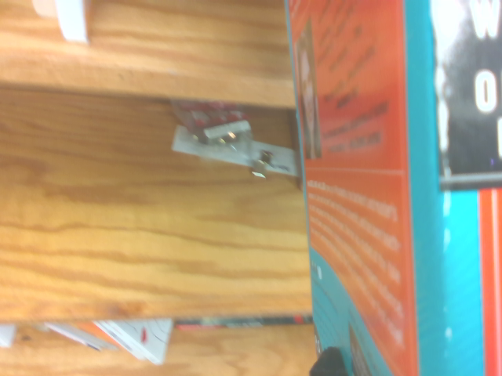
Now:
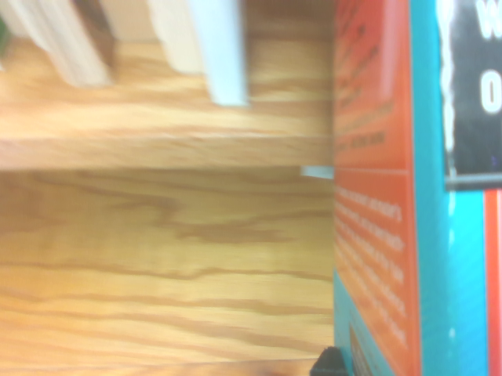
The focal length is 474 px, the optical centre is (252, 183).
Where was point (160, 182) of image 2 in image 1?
[33, 145]
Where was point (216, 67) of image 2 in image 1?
[61, 10]
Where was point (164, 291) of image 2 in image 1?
[27, 241]
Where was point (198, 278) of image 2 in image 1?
[61, 231]
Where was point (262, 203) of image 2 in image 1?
[130, 172]
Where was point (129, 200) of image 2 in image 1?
[0, 159]
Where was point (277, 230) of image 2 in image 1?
[141, 195]
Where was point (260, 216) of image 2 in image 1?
[127, 183]
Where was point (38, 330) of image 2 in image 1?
out of view
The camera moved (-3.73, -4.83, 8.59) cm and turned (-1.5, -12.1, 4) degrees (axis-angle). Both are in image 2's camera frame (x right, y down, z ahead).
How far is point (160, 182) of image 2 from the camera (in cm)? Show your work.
Same point in image 1: (33, 145)
Lens distortion: small
Without the rotation = (33, 145) rotated by (1.5, 12.1, -4) degrees = (143, 147)
Disparity in y = 147 - 182 = -35 px
Pixels from centre = 147 - 183 = -36 px
Depth = (focal length × move down - pixels from centre × move ahead) / disparity = (474 × (-4.83) - (-36) × 8.59) / (-35) = (-2289.42 - (-309.24)) / (-35) = -1980.18 / (-35) = 56.6 cm
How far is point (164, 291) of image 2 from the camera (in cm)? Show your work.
Same point in image 1: (27, 241)
Lens distortion: small
Without the rotation = (27, 241) rotated by (1.5, 12.1, -4) degrees = (144, 236)
Disparity in y = 236 - 291 = -55 px
Pixels from centre = 236 - 183 = 53 px
Depth = (focal length × move down - pixels from centre × move ahead) / disparity = (474 × (-4.83) - 53 × 8.59) / (-55) = (-2289.42 - 455.27) / (-55) = -2744.69 / (-55) = 49.9 cm
